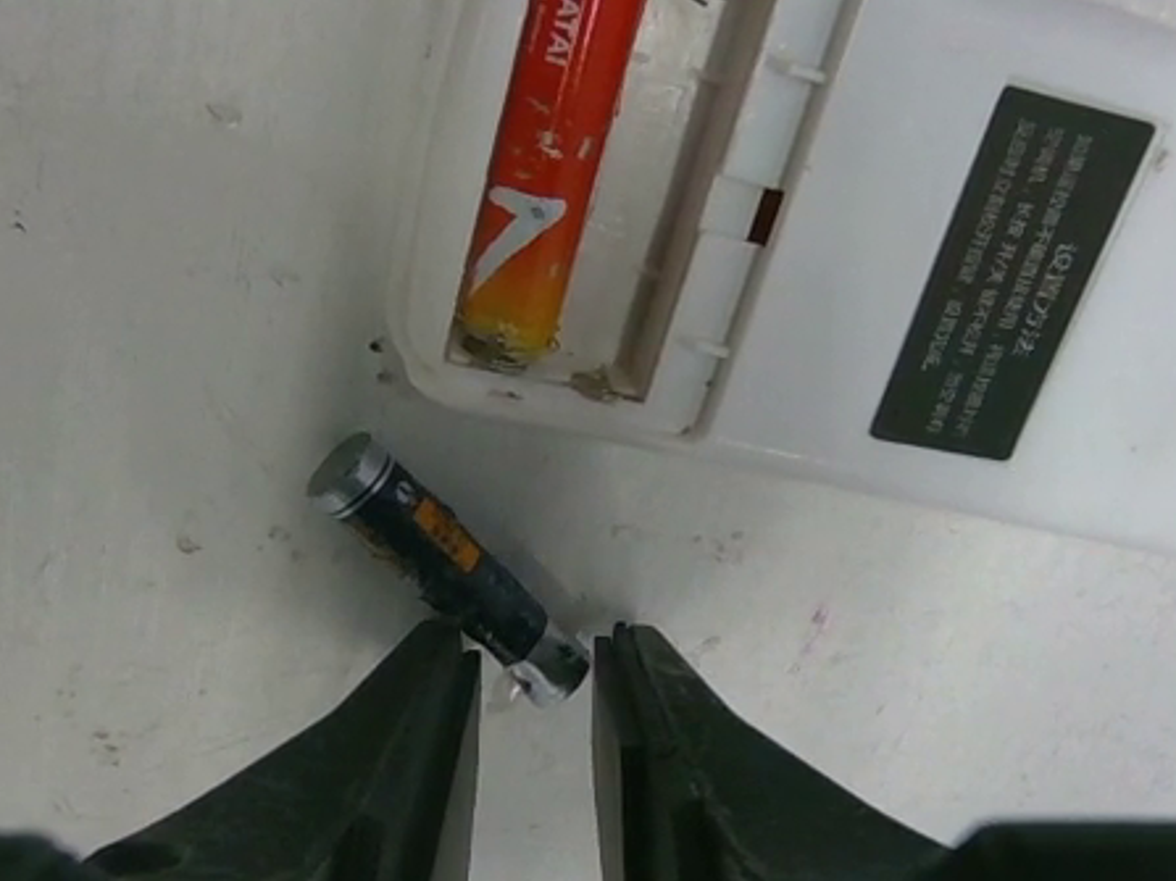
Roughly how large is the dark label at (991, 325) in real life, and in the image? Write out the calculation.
Real size: about 3.6 cm
Edges: (941, 449), (1080, 106)
Apparent size = sqrt((1080 - 941)^2 + (449 - 106)^2) = 370 px
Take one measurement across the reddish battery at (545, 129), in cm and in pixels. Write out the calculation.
Real size: about 1.0 cm
Edges: (500, 117), (604, 145)
Apparent size = sqrt((604 - 500)^2 + (145 - 117)^2) = 108 px
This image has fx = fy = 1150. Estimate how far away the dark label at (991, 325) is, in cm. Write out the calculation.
Depth = focal length * real size / apparent size = 1150 * 3.6 / 370 = 11.2 cm
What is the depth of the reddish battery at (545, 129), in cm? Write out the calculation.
Depth = focal length * real size / apparent size = 1150 * 1.0 / 108 = 10.6 cm
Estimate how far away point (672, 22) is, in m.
0.107
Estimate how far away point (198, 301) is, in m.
0.126
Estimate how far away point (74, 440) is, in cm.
13.2
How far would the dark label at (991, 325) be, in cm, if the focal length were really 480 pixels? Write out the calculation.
Depth = focal length * real size / apparent size = 480 * 3.6 / 370 = 4.7 cm
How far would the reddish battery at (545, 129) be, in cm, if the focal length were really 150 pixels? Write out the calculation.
Depth = focal length * real size / apparent size = 150 * 1.0 / 108 = 1.4 cm
